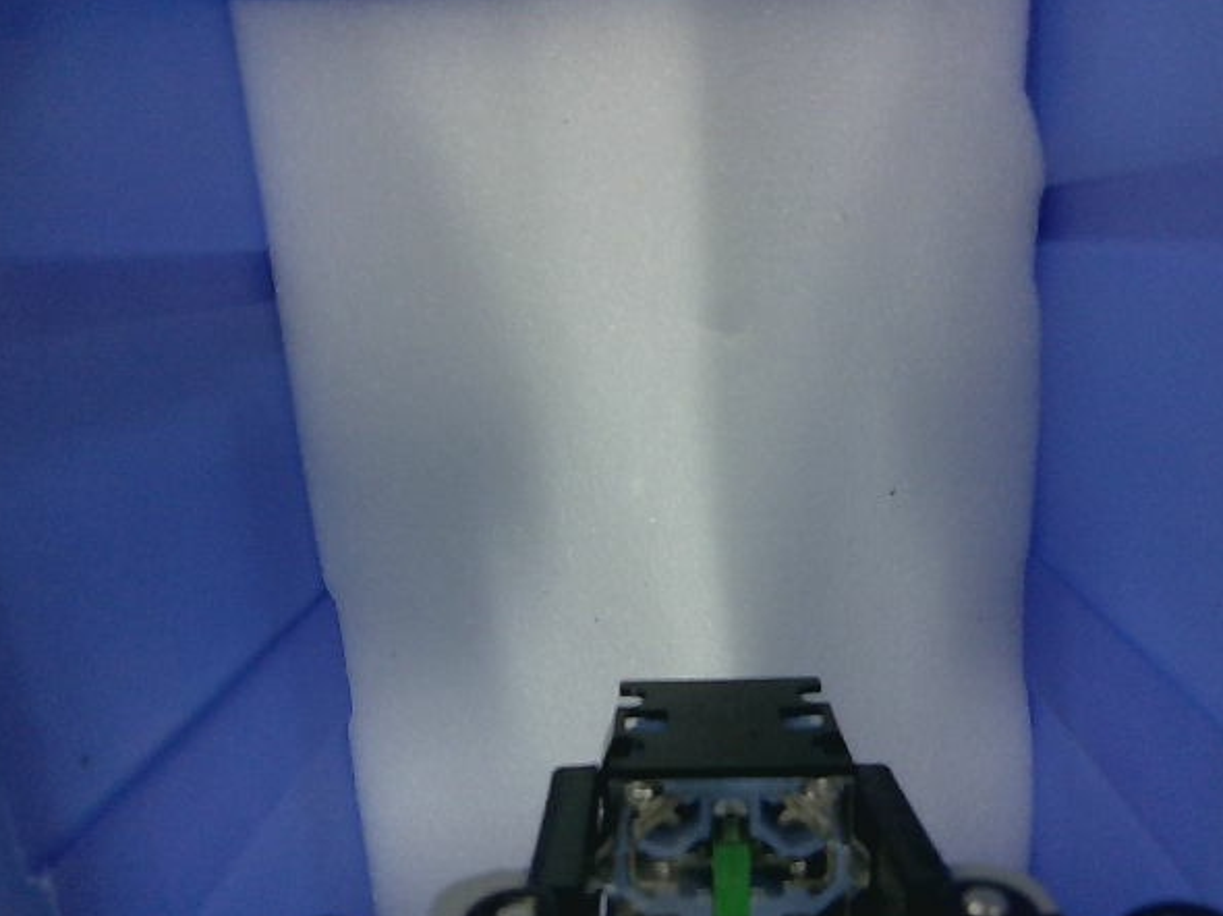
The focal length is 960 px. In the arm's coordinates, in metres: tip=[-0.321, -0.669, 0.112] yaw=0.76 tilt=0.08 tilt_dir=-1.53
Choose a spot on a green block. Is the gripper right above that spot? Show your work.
Green block: pixel (726, 859)
Where the gripper would land: (719, 821)
Error right in the image ≈ 0.001 m
Error up in the image ≈ 0.008 m (as if seen from straight overhead; perspective puts the point's pixel below the landing spot)
Image right, in the arm's axes = (cos(yaw), sin(yaw)) = (cos(0.76), sin(0.76)) = (0.725, 0.689)
Image up, in the arm's axes = (-sin(yaw), cos(yaw)) = (-0.689, 0.725)
Move = error right × image right + error up × image up = 0.001 × (0.725, 0.689) + 0.008 × (-0.689, 0.725) = (-0.005, 0.006) m
Goal = tip + move = (-0.321, -0.669) + (-0.005, 0.006) = (-0.326, -0.663) m
Distance to move = √((-0.005)² + 0.006²) = 0.008 m
Lined up (within 0.02 m)? 0.008 < 0.02, so yes
